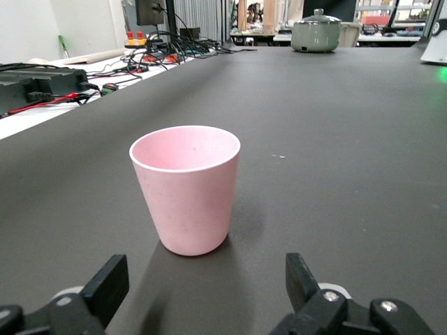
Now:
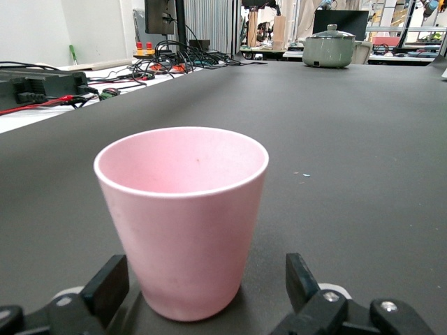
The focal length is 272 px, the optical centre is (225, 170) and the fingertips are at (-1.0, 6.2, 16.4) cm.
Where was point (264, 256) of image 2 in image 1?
[245, 216]
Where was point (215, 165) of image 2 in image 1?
[206, 151]
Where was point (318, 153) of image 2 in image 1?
[294, 138]
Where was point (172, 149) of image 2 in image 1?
[176, 142]
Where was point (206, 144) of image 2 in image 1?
[200, 137]
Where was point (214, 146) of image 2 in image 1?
[205, 139]
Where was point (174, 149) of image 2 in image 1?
[177, 142]
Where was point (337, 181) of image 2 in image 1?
[307, 160]
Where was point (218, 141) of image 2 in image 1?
[209, 135]
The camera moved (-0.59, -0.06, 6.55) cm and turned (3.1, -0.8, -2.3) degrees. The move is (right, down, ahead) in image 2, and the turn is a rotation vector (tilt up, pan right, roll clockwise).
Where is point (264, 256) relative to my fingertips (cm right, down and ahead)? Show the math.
Match in image 1: (245, 216)
Lens distortion: small
With the camera's turn undone = (245, 216) rotated by (-3.1, 0.8, 2.3) degrees = (247, 232)
Disparity in y = 232 - 256 = -24 px
Pixels from centre = 232 - 170 = 62 px
Depth = (focal length * move down - pixels from centre * move ahead) / disparity = (272 * (-0.06) - 62 * 6.55) / (-24) = (-16.32 - 406.1) / (-24) = -422.42 / (-24) = 17.6 cm
Right of the camera = (x - centre x) * depth / focal length = (264 - 225) * 17.6 / 272 = 2.5 cm
Down from the camera = (y - centre y) * depth / focal length = (256 - 170) * 17.6 / 272 = 5.6 cm
Offset = (right, down, depth) - fingertips = (2.5, 5.6, 17.6) - (-1.0, 6.2, 16.4) = (3.5, -0.6, 1.2) cm
Between the fingers? maybe
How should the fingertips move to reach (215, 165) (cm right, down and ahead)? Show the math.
Match in image 1: (206, 151)
Lens distortion: small
With the camera's turn undone = (206, 151) rotated by (-3.1, 0.8, 2.3) degrees = (210, 165)
Disparity in x = 210 - 215 = -5 px, too small to triangulate
Depth: about 15.5 cm
Right of the camera = (x - centre x) * depth / focal length = (215 - 225) * 15.5 / 272 = -0.6 cm
Down from the camera = (y - centre y) * depth / focal length = (165 - 170) * 15.5 / 272 = -0.3 cm
Offset = (right, down, depth) - fingertips = (-0.6, -0.3, 15.5) - (-1.0, 6.2, 16.4) = (0.4, -6.5, -0.9) cm
Between the fingers? no
